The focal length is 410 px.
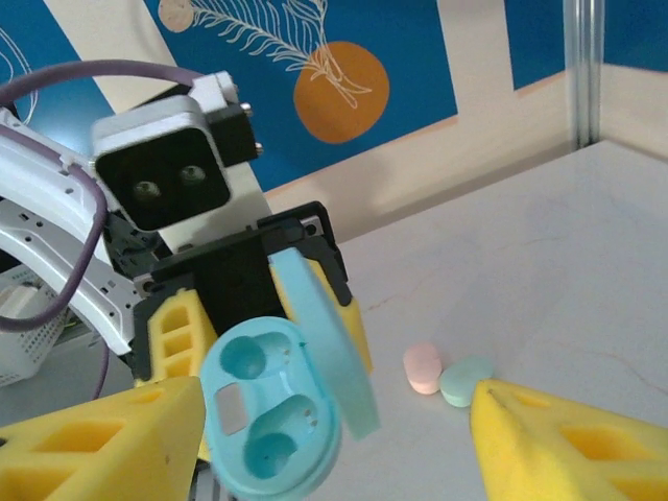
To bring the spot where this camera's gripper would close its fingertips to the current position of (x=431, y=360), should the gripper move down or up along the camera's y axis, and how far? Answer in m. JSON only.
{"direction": "down", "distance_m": 0.089}

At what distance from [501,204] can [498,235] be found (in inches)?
3.54

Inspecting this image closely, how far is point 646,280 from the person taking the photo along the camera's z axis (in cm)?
47.4

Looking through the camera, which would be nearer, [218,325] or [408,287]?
[218,325]

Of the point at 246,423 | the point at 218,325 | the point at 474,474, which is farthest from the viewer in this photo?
the point at 474,474

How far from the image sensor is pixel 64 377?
72.7 cm

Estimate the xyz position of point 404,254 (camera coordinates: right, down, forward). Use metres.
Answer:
(0.119, 0.006, 0.675)

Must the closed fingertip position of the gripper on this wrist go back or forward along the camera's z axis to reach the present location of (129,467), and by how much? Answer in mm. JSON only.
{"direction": "back", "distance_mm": 31}

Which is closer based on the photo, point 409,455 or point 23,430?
point 23,430

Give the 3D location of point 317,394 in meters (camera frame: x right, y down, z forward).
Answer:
(-0.004, 0.040, 0.113)

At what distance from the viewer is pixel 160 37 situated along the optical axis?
0.603 meters

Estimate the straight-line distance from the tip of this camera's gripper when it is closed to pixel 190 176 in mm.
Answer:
96

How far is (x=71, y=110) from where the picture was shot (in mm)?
636

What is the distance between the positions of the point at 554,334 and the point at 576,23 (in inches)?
21.70

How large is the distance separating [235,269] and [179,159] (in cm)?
5.9

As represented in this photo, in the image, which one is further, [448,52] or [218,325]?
[448,52]

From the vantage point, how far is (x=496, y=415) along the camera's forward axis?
0.264 feet

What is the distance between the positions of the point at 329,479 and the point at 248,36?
611 mm

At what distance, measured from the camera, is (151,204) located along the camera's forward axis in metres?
0.150

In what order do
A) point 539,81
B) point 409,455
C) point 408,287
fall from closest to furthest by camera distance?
point 409,455, point 408,287, point 539,81

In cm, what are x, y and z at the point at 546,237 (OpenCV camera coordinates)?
(31.0, -1.9, 58.9)

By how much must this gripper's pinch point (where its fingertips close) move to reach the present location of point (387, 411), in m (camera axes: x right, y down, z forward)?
(0.060, 0.144, 0.358)

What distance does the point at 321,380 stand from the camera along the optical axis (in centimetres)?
11.2

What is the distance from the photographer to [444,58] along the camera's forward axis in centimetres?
68.7

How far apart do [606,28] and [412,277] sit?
20.63 inches

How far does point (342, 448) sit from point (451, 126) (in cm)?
57.7

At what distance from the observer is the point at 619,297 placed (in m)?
0.467
